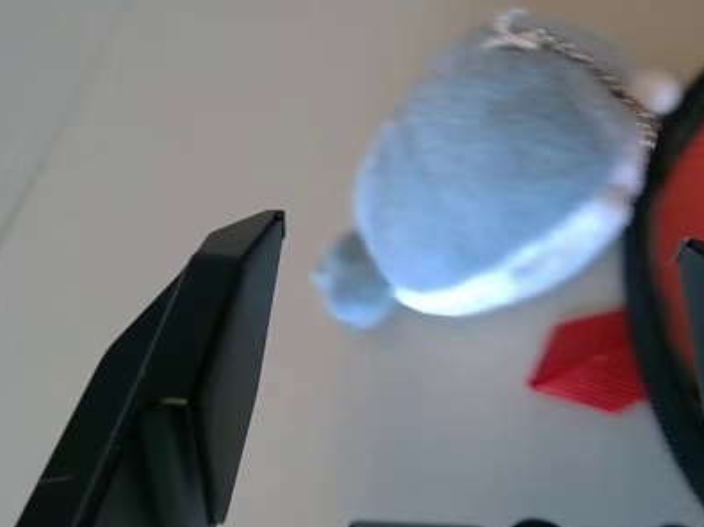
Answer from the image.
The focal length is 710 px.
(1) Quick one: depth of point <346, 259>?
Solution: ~24.2 cm
(2) Report the depth value at point <107, 389>.
Solution: ~8.3 cm
(3) How far into the scene is point <298, 239>, counting from the camera?
Solution: ~26.3 cm
(4) Q: distance between point <346, 259> and point <141, 362>?
Solution: ~15.8 cm
(5) What's the depth of point <533, 508> in this frame?
Solution: ~19.0 cm
(6) From the camera, how far is point <229, 333>?
Solution: ~9.3 cm
(7) Depth of point <141, 362> from the viewer?
Solution: ~8.6 cm
